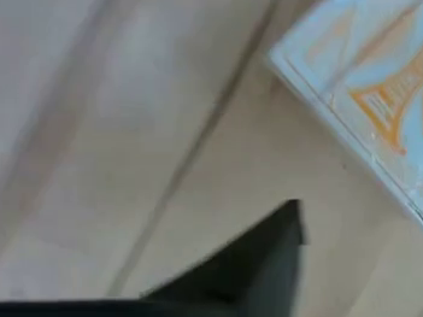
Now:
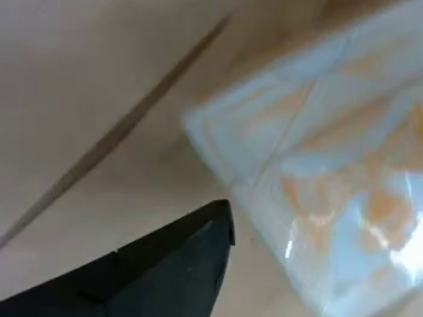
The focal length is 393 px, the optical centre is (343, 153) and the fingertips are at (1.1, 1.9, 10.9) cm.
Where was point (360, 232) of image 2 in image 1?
out of view
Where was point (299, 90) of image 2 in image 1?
[344, 12]
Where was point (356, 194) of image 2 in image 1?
[414, 94]
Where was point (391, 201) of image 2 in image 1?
out of view
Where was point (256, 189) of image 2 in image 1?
[333, 103]
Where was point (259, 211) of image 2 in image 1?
[341, 123]
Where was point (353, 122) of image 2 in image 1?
[392, 31]
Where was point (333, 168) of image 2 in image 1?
[388, 74]
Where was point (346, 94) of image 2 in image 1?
[380, 9]
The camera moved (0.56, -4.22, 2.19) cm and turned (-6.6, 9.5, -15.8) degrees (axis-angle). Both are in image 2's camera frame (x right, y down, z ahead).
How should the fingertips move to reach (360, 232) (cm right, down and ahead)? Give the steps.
Same point in image 1: out of view, so can't triangulate
Depth by eye ≈ 11.5 cm
Right of the camera = (x - centre x) · depth / focal length = (360 - 343) · 11.5 / 393 = 0.5 cm
Down from the camera = (y - centre y) · depth / focal length = (232 - 153) · 11.5 / 393 = 2.3 cm
From the fingertips = (right, down, depth) - fingertips = (0.5, 2.3, 11.5) - (1.1, 1.9, 10.9) = (-0.6, 0.4, 0.6) cm
Between the fingers? yes
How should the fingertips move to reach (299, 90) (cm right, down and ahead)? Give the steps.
Same point in image 1: (344, 12)
Lens distortion: small
Corrected for the turn = (344, 12) rotated by (6.6, -9.5, 15.8) degrees = (325, -45)
Disparity in y = -45 - 90 = -135 px
Pixels from centre = -45 - 153 = -198 px
Depth = (focal length · move down - pixels from centre · move ahead) / disparity = (393 · (-4.22) - (-198) · 2.19) / (-135) = (-1658.46 - (-433.62)) / (-135) = -1224.84 / (-135) = 9.1 cm
Right of the camera = (x - centre x) · depth / focal length = (299 - 343) · 9.1 / 393 = -1.0 cm
Down from the camera = (y - centre y) · depth / focal length = (90 - 153) · 9.1 / 393 = -1.5 cm
From the fingertips = (right, down, depth) - fingertips = (-1.0, -1.5, 9.1) - (1.1, 1.9, 10.9) = (-2.1, -3.4, -1.8) cm
Between the fingers? no
